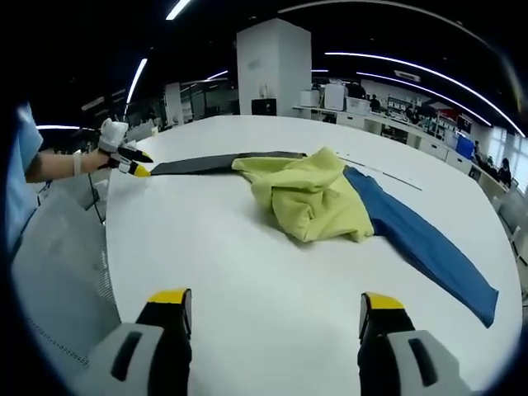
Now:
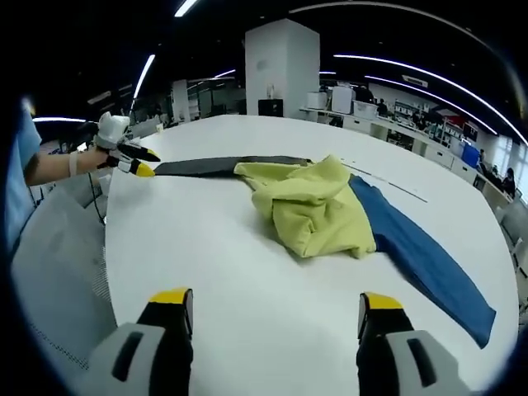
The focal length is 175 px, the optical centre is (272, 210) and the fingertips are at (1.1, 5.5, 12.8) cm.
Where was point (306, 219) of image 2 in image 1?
[305, 206]
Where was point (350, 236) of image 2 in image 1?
[347, 221]
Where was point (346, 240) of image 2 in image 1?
[344, 225]
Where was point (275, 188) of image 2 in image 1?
[273, 177]
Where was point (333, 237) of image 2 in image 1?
[331, 222]
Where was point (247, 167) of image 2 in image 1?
[245, 162]
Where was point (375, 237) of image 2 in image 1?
[373, 221]
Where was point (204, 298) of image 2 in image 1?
[203, 294]
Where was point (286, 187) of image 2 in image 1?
[284, 177]
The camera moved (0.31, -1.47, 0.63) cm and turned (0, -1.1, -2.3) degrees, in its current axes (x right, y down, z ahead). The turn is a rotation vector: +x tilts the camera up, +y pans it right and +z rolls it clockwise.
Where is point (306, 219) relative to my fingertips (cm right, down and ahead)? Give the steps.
Same point in image 1: (305, 206)
Lens distortion: small
Corrected for the turn = (305, 206) rotated by (0, 1.1, 2.3) degrees = (309, 207)
Shift in y = 207 - 219 = -12 px
Pixels from centre = 207 - 210 = -3 px
Depth = (focal length * move down - pixels from centre * move ahead) / shift = (175 * (-1.47) - (-3) * 0.63) / (-12) = (-257.25 - (-1.89)) / (-12) = -255.36 / (-12) = 21.3 cm
Right of the camera = (x - centre x) * depth / focal length = (306 - 272) * 21.3 / 175 = 4.1 cm
Down from the camera = (y - centre y) * depth / focal length = (219 - 210) * 21.3 / 175 = 1.1 cm
From the fingertips = (right, down, depth) - fingertips = (4.1, 1.1, 21.3) - (1.1, 5.5, 12.8) = (3.0, -4.4, 8.5) cm
Between the fingers? no
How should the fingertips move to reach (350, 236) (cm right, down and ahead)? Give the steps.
Same point in image 1: (347, 221)
Lens distortion: too large to triangulate
Depth ~ 20.4 cm
Right of the camera ~ 9.8 cm
Down from the camera ~ 3.3 cm
From the fingertips = (right, down, depth) - fingertips = (9.8, 3.3, 20.4) - (1.1, 5.5, 12.8) = (8.7, -2.2, 7.6) cm
Between the fingers? no
